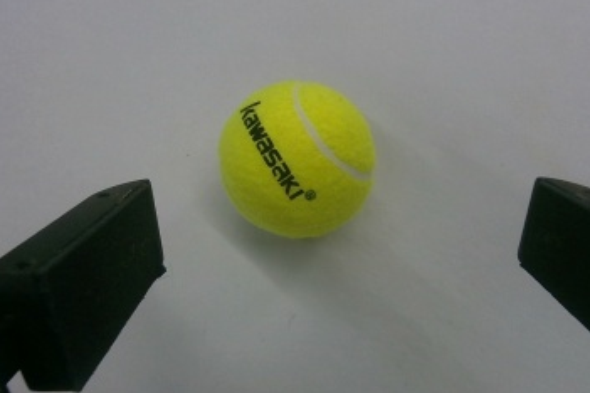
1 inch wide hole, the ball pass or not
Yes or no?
No.

